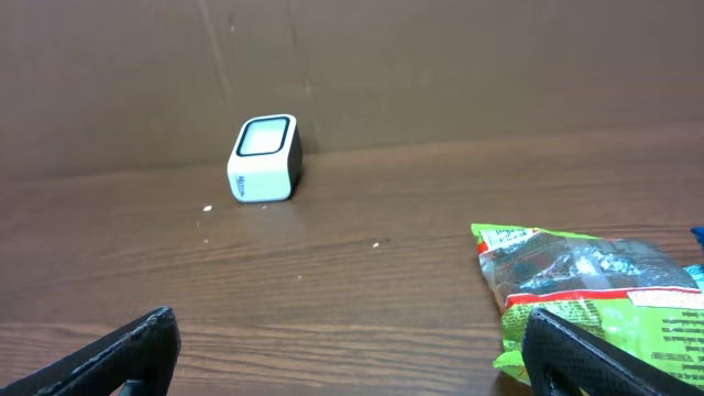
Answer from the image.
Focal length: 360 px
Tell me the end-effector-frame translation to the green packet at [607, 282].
17.4 cm right, 8.0 cm down, 12.2 cm forward

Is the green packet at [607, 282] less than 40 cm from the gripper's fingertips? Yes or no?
Yes

